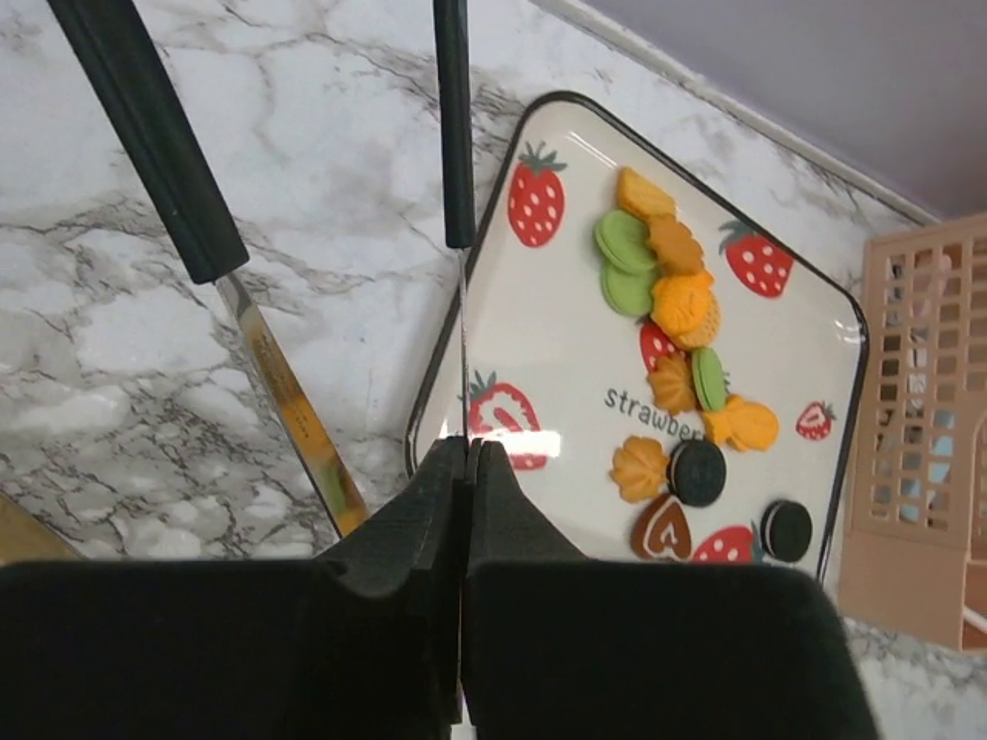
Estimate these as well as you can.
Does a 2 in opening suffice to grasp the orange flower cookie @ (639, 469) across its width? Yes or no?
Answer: Yes.
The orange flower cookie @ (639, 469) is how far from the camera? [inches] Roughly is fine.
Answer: Its depth is about 15 in.
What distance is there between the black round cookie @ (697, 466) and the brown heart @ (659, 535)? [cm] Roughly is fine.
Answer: Around 5 cm, point to point.
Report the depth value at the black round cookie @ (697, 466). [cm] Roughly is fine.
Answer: 40 cm from the camera.
